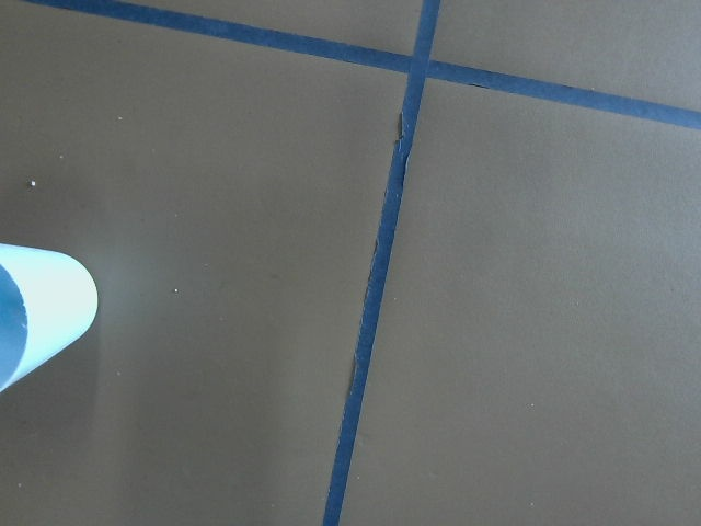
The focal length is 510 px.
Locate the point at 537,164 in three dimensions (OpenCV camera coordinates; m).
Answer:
(0.111, -0.058, 0.304)

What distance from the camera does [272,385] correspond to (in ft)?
1.027

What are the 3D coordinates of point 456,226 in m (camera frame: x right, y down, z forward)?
(0.063, -0.021, 0.306)

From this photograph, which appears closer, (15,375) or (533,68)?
(15,375)

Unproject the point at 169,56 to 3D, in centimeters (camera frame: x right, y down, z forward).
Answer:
(-10.8, -12.1, 29.9)

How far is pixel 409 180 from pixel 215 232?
12.1 centimetres

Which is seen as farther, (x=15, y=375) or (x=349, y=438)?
(x=349, y=438)

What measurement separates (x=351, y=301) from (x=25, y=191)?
0.207m

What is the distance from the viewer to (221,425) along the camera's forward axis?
0.315 m

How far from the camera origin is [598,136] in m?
0.303

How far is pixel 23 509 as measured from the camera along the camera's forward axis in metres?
0.318

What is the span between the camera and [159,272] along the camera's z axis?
0.308 m

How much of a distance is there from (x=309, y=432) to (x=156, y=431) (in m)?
0.095

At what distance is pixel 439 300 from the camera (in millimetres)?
310

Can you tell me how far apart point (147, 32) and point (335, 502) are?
12.12 inches

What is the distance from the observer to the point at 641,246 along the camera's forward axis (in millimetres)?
307

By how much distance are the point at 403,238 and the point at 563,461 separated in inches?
6.80

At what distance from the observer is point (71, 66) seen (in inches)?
11.79

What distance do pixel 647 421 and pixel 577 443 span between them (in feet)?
0.150

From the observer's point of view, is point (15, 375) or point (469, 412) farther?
point (469, 412)

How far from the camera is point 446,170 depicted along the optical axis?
30.4 cm
